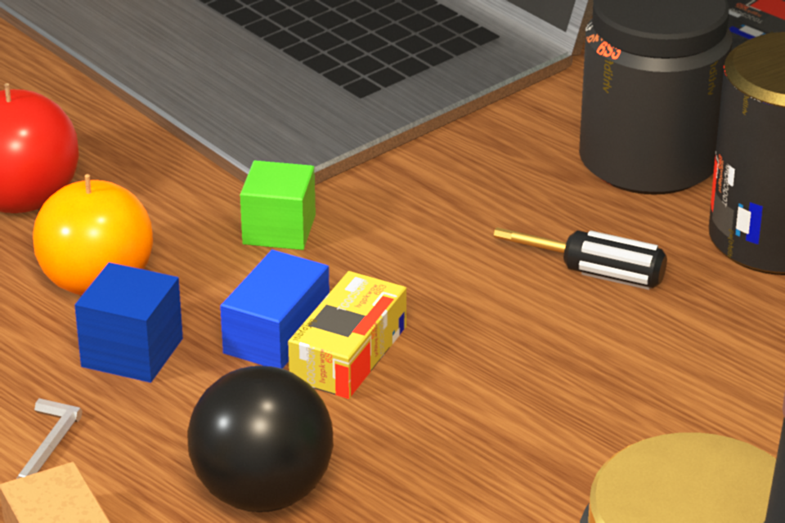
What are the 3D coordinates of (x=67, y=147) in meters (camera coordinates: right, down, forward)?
(-0.176, -0.062, 1.209)

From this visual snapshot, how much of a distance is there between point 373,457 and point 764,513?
29.4cm

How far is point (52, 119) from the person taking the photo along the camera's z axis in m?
1.205

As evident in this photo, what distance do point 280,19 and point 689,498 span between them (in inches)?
25.31

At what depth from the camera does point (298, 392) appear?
100.4 centimetres

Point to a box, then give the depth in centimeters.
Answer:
(348, 333), 109.8 centimeters

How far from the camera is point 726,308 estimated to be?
115.9 cm

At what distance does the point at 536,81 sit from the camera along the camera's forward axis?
1.341m

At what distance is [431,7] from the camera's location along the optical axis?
54.91 inches

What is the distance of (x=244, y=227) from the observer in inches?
47.20

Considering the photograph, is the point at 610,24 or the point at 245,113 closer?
the point at 610,24

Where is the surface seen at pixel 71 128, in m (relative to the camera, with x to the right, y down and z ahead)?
(-0.175, -0.072, 1.217)

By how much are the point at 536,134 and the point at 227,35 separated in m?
0.207

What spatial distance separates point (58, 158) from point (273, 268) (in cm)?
15.0

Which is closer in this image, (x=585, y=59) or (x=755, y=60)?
(x=755, y=60)

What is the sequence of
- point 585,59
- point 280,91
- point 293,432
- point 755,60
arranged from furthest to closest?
point 280,91
point 585,59
point 755,60
point 293,432

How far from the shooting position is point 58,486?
1.010m

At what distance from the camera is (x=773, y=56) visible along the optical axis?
1.151 m
